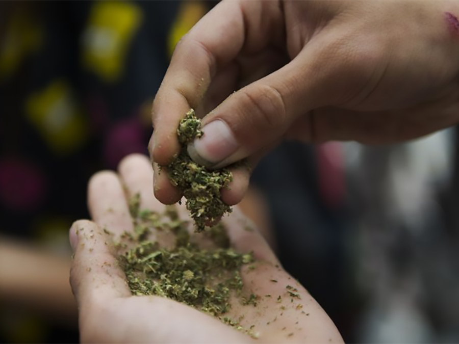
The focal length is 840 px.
> What's the minimum gripper opening that fits around the cannabis bud at (198, 177) in inches?
0.9 inches
> how big is the cannabis bud at (198, 177) lengthwise
[inches]
1.8 inches
> Depth reading at the cannabis bud at (198, 177) in inches?
13.7 inches
